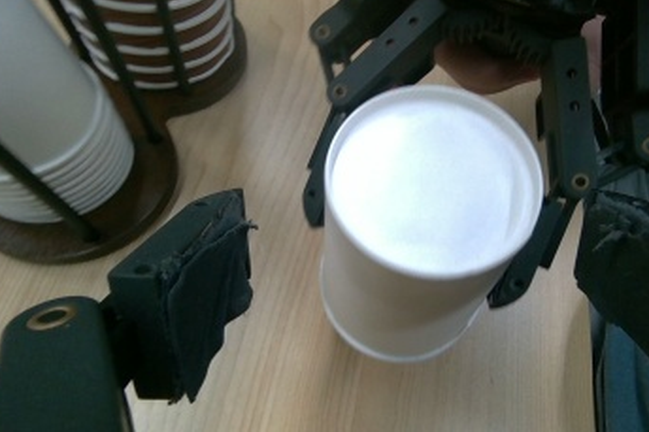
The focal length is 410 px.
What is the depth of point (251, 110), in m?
0.274
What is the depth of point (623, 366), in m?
0.218
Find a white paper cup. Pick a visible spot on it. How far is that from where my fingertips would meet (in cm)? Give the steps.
Where the fingertips would meet: pixel (408, 213), depth: about 11.2 cm
White paper cup: pixel (434, 182), depth: about 9.7 cm
Ahead = object depth - fingertip depth = 9.7 - 11.2 = -1.5 cm
Right of the fingertips: about 0.5 cm
Down from the fingertips: about -0.8 cm
Total distance = sqrt(ahead^2 + right^2 + down^2) = sqrt((-1.5)^2 + 0.5^2 + (-0.8)^2) = 1.8 cm
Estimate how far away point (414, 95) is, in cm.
10.2
